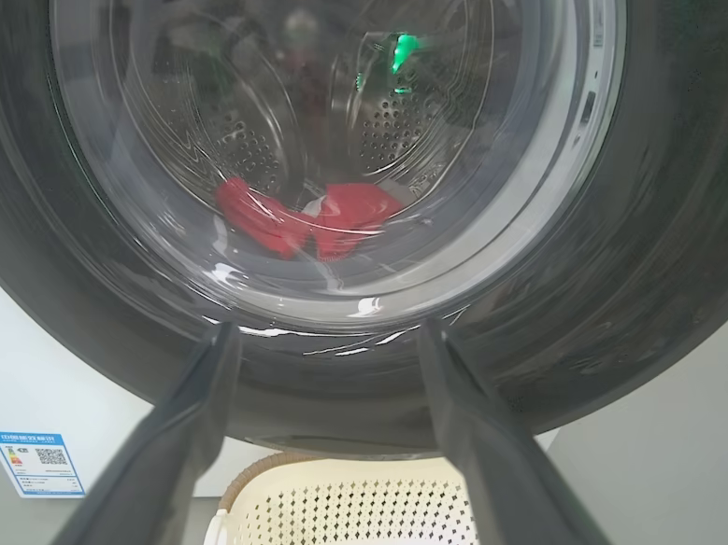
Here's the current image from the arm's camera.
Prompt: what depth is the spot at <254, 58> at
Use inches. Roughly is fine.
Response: roughly 13 in

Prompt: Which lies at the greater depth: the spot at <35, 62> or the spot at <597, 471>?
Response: the spot at <597, 471>

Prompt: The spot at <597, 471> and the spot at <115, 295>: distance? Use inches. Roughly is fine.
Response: roughly 26 in

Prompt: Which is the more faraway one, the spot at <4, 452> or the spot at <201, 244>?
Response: the spot at <4, 452>

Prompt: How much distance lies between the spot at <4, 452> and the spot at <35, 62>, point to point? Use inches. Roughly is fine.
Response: roughly 15 in

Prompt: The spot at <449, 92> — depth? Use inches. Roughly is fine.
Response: roughly 14 in

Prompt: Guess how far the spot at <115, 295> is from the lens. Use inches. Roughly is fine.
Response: roughly 12 in

